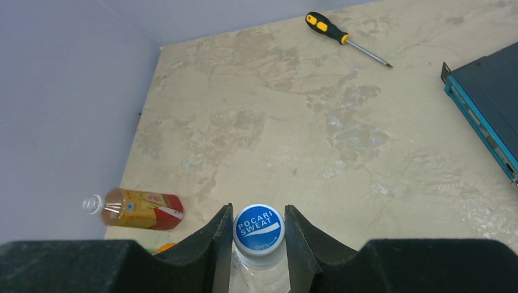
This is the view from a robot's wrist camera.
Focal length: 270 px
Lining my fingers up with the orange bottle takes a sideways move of 21.9 cm to the left.
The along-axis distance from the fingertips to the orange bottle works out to 18.8 cm.
